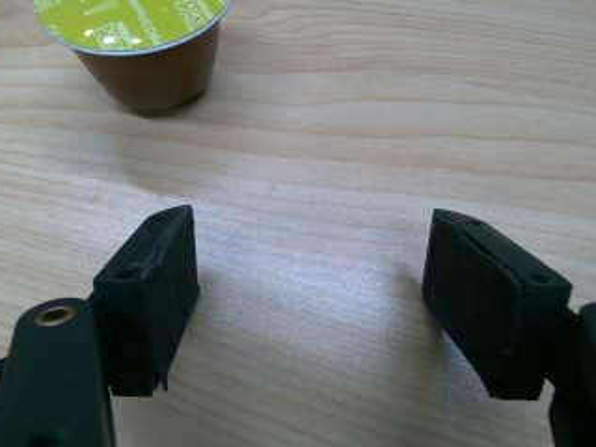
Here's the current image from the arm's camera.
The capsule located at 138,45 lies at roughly 4 in from the camera.
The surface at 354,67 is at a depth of 6 in.
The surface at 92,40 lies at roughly 4 in from the camera.
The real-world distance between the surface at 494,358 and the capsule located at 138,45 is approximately 4 in.
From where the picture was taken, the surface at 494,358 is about 3 in away.
